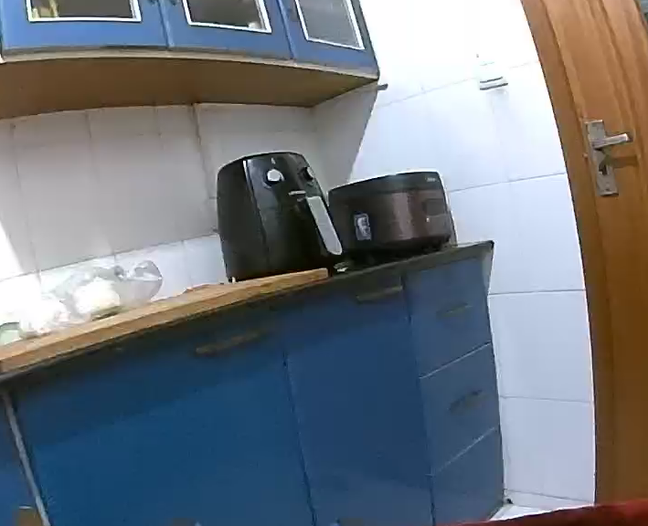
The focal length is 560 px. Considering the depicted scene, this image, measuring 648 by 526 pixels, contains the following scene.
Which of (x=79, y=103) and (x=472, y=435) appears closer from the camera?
(x=79, y=103)

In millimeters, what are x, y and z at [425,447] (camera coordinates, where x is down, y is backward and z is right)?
(416, -1236, 241)

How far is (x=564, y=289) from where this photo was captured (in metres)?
1.365

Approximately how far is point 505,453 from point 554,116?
3.130 ft

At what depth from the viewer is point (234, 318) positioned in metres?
0.882

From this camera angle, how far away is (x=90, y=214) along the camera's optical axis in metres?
1.241

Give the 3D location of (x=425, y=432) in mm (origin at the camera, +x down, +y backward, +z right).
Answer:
(382, -1241, 240)

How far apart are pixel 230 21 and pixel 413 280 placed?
733mm

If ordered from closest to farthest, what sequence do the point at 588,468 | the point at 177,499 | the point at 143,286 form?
1. the point at 177,499
2. the point at 143,286
3. the point at 588,468

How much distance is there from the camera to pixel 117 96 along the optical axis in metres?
1.246

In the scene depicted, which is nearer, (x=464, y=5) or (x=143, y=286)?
(x=143, y=286)

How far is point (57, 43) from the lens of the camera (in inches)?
36.01

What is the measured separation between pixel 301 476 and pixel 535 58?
1147mm

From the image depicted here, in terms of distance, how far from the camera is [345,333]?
1075mm

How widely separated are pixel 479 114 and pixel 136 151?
892 mm

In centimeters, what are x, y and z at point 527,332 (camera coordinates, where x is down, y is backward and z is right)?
(16.8, -145.1, 55.5)

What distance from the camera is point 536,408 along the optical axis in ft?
4.754

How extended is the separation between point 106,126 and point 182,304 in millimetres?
711

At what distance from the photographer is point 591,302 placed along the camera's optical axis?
1.290 m

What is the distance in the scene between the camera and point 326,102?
1.778 meters

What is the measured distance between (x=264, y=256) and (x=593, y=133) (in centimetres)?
84.0

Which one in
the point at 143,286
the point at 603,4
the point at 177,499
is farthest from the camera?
the point at 603,4

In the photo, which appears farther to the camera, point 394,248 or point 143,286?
point 394,248
